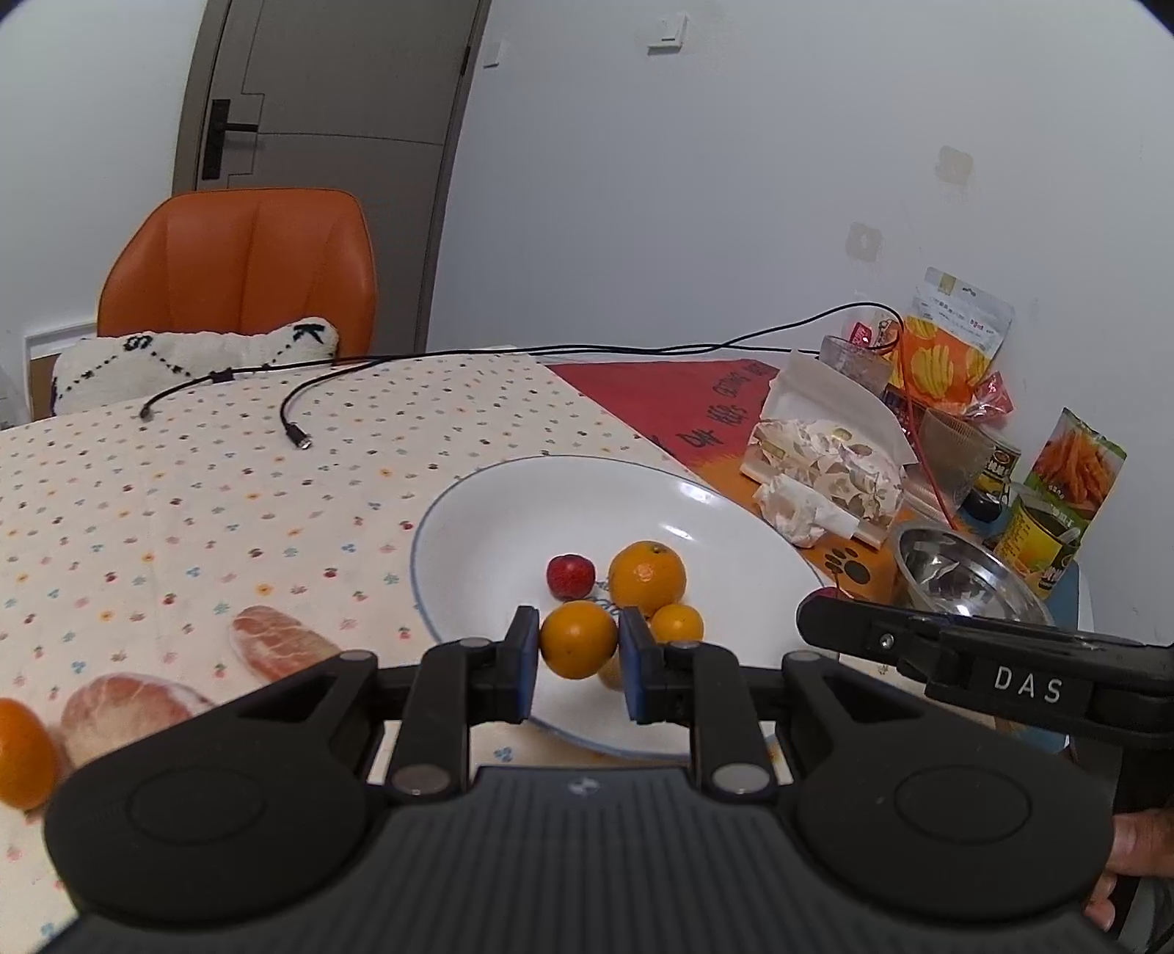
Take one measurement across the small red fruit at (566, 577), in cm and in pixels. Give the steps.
Real span ~ 2.4 cm
Edges: (546, 581), (595, 573)
Apparent span = sqrt((595 - 546)**2 + (581 - 573)**2) = 50 px
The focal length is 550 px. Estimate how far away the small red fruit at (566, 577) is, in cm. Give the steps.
Depth = focal length * real span / apparent span = 550 * 2.4 / 50 = 26.4 cm
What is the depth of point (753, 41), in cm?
70.7
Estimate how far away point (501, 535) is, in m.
0.28
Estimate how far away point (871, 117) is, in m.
0.61
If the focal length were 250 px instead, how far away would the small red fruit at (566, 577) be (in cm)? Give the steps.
Depth = focal length * real span / apparent span = 250 * 2.4 / 50 = 12.0 cm
